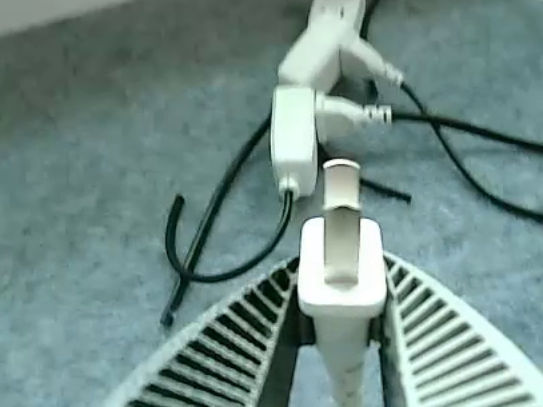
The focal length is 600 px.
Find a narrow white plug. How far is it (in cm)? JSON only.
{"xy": [292, 118], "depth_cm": 28.9}
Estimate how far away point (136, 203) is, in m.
0.302
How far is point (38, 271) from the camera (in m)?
0.280
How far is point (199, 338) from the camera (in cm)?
9.8
